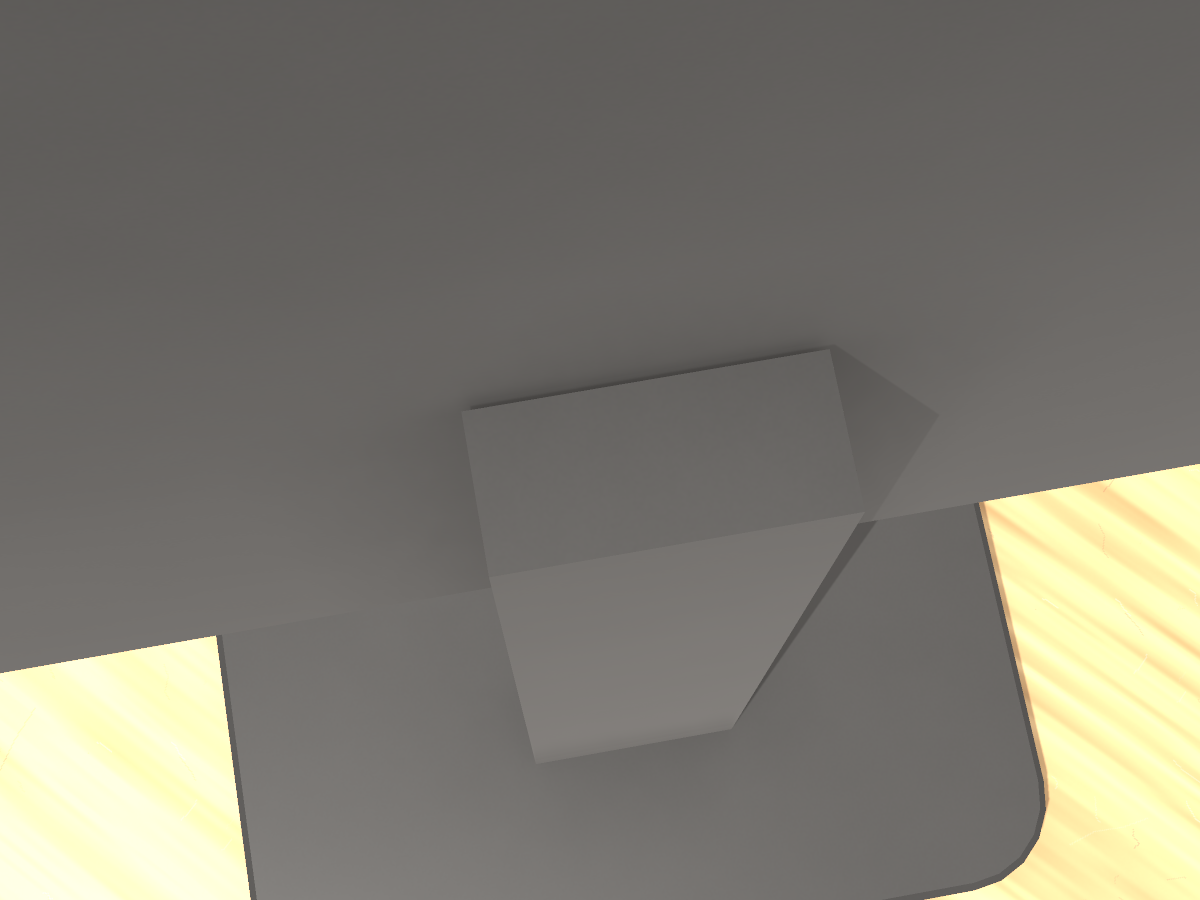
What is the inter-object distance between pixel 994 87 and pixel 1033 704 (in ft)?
1.22

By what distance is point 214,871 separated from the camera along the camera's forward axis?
1.784 ft

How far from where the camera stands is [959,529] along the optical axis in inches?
22.03

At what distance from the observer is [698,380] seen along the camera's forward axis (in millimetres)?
289

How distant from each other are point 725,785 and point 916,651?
0.215 ft

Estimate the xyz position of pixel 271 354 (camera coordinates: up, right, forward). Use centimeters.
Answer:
(1.2, -4.2, 25.2)

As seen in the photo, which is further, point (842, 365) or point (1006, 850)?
point (1006, 850)

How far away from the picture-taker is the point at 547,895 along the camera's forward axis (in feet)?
1.75

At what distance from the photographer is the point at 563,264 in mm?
239

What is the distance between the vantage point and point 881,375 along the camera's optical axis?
31.5cm

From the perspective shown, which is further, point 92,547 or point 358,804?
point 358,804

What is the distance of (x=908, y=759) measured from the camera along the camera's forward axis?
1.782ft

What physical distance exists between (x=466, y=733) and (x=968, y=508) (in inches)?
6.14

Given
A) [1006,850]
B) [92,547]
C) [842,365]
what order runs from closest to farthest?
[842,365], [92,547], [1006,850]

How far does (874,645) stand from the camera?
55.1 centimetres

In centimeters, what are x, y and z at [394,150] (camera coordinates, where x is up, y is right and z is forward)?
(3.0, -2.1, 19.8)

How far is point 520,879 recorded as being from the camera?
53.4cm

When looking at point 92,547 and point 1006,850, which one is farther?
point 1006,850

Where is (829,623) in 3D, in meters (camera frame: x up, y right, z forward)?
(-0.049, 0.065, 0.553)

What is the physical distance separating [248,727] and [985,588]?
0.689ft

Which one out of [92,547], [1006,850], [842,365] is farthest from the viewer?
[1006,850]

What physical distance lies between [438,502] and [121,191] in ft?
0.50

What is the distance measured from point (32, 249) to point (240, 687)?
1.161 feet
